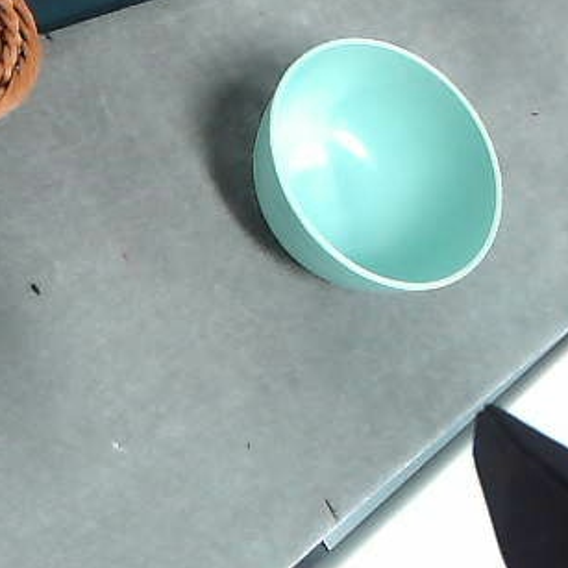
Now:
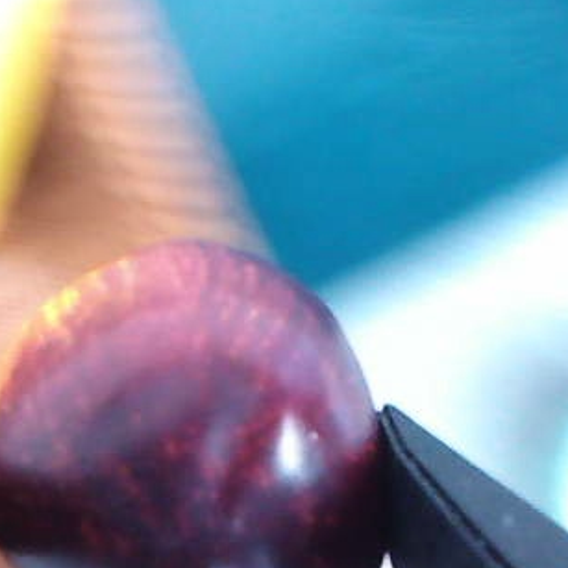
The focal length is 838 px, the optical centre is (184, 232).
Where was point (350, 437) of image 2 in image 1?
moved
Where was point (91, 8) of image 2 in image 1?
out of view
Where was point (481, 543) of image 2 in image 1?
on the gripper
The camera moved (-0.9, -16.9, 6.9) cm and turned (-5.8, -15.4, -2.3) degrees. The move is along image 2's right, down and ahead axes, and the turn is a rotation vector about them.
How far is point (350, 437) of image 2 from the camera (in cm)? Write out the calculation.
Match in image 1: it moved, so can't triangulate
Depth by eye: about 10.1 cm
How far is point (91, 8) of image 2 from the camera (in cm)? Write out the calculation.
Match in image 1: out of view, so can't triangulate
Depth by eye: about 26.1 cm
